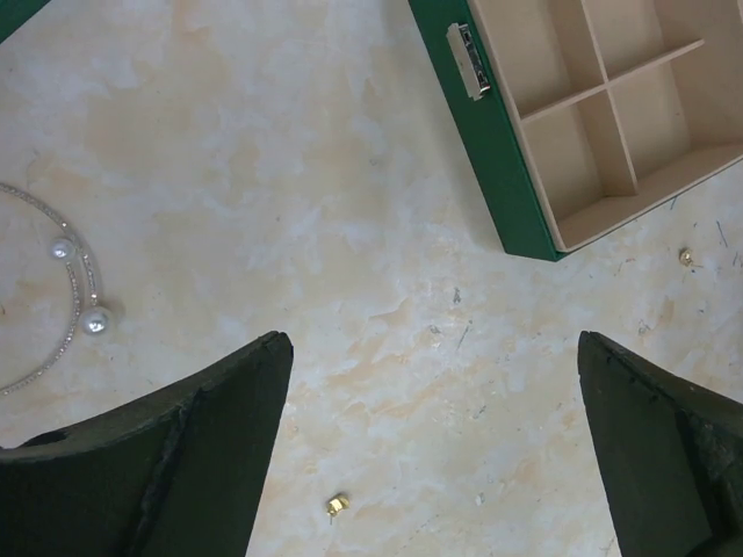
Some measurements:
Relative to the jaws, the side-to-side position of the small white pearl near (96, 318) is 168mm to the left.
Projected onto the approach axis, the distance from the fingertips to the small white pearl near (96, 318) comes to 64mm.
